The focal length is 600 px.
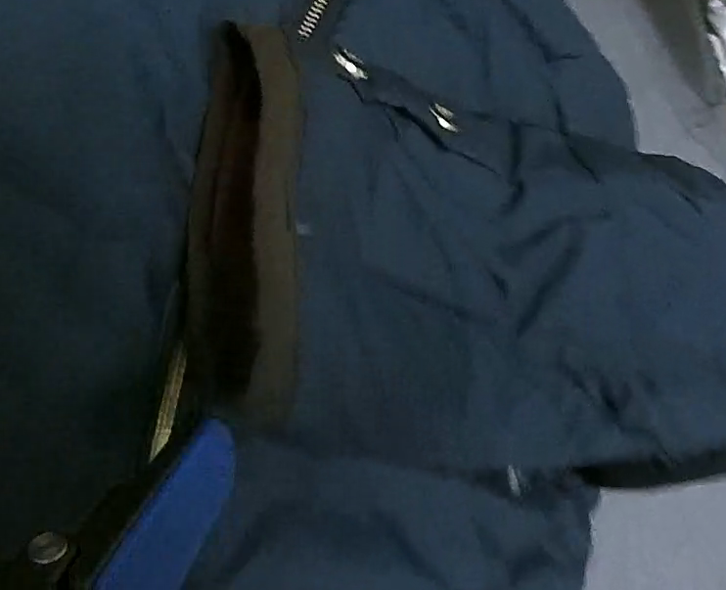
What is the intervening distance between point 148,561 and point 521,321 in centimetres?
14.3

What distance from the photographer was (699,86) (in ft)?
1.77

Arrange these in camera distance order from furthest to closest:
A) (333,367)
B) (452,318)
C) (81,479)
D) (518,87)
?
(518,87) → (452,318) → (333,367) → (81,479)

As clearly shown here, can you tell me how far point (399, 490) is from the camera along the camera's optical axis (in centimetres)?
16.3

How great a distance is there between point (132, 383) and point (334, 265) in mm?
57

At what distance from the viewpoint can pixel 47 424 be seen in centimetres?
10.4

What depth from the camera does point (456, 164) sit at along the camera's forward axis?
0.18 metres

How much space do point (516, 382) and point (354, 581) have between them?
0.08 m

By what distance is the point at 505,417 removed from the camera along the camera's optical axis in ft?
0.60

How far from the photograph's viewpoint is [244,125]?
13.3 centimetres

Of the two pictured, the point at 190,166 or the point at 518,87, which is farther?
the point at 518,87

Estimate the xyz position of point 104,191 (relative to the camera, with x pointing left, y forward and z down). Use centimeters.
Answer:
(5.5, 11.5, -2.0)

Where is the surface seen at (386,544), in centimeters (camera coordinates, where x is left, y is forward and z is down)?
(-0.4, 15.7, 6.9)

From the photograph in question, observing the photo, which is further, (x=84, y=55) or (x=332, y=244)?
(x=332, y=244)

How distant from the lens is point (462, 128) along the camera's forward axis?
7.15 inches

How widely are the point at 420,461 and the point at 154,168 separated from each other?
10.4 cm

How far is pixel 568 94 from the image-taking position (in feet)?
0.81

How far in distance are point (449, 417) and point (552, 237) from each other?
0.07m

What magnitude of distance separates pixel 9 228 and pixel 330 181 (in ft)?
0.26

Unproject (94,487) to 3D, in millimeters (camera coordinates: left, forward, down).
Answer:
(57, 110, 40)

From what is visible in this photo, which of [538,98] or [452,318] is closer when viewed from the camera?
[452,318]

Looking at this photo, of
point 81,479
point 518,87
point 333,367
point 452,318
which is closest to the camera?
point 81,479

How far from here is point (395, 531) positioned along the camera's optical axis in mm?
160
